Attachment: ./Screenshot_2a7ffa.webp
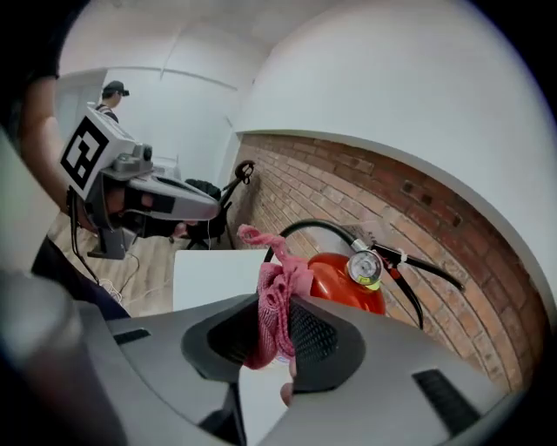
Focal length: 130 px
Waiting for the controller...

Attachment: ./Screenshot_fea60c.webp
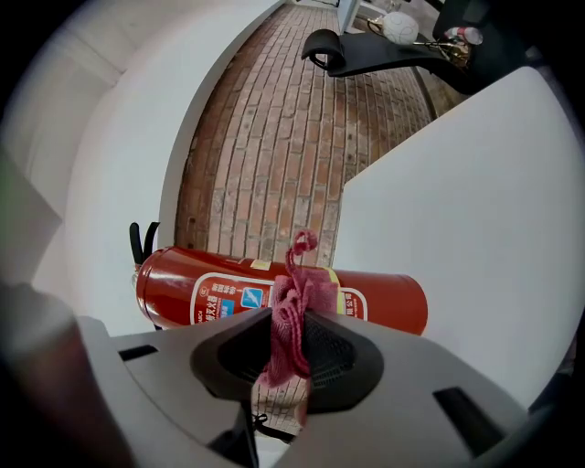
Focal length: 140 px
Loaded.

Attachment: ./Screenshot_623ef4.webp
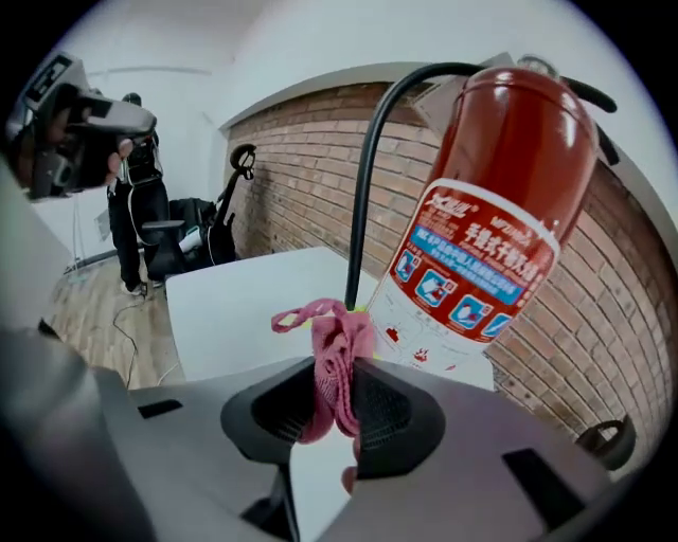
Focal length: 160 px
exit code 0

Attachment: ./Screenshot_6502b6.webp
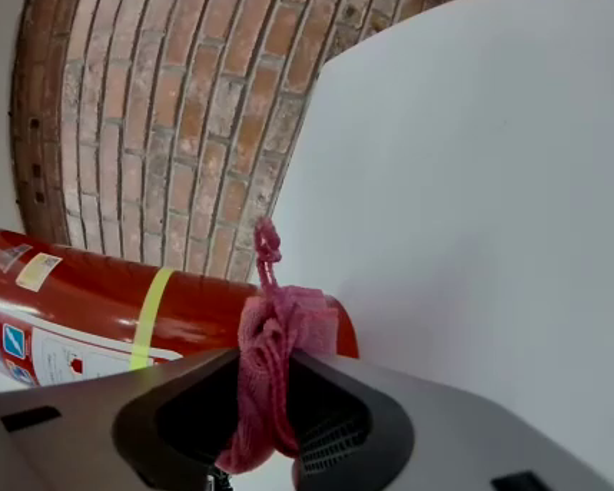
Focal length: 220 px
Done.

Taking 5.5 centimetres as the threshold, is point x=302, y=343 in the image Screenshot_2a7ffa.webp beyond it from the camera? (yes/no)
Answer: yes
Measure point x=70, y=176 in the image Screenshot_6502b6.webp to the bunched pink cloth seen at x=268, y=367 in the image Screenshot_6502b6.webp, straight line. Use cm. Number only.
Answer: 61.5
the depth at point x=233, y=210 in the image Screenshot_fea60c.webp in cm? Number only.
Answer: 53.4
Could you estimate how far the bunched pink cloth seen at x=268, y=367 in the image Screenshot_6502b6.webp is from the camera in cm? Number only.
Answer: 9.2
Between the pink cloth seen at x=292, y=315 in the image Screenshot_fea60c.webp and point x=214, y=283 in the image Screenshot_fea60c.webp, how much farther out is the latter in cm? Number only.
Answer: 4.0
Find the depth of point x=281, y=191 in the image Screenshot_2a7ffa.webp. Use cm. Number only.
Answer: 91.6
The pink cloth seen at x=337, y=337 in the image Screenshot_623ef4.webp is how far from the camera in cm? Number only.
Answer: 9.8
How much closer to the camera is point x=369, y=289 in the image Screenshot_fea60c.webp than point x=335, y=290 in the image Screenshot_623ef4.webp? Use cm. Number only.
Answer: 32.4
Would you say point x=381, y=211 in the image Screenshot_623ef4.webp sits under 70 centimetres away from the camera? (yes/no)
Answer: yes
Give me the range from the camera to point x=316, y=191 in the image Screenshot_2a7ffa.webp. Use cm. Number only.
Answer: 66.6
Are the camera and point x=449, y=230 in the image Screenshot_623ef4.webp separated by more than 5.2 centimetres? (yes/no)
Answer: yes
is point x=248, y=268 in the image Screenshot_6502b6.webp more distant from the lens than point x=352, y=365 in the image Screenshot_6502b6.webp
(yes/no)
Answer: yes
